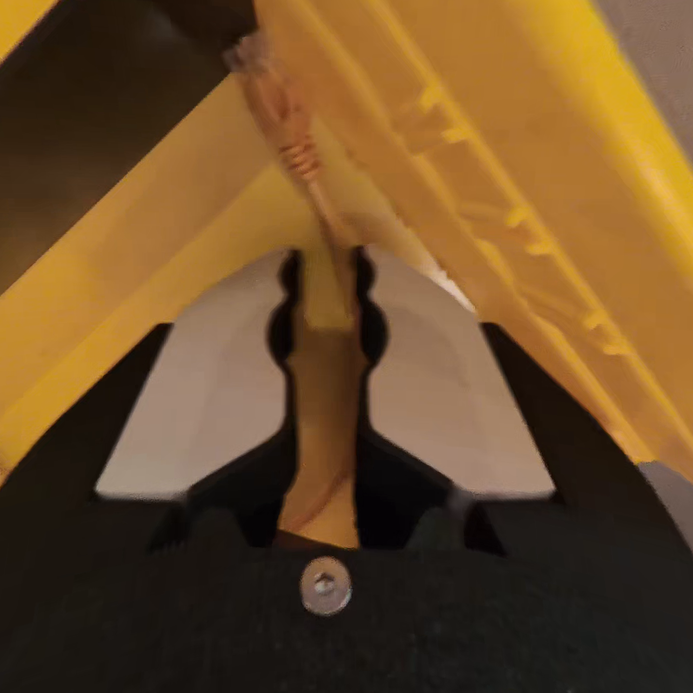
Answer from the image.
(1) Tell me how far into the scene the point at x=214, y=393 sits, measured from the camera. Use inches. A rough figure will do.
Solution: 3 in.
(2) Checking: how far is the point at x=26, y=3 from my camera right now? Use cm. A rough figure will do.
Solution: 11 cm.
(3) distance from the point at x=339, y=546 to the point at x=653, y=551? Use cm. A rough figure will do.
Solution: 13 cm.
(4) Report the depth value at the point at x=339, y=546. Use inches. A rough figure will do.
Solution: 7 in.
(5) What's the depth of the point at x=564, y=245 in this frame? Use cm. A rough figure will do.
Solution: 7 cm.
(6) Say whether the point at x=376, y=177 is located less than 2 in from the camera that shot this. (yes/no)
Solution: No.
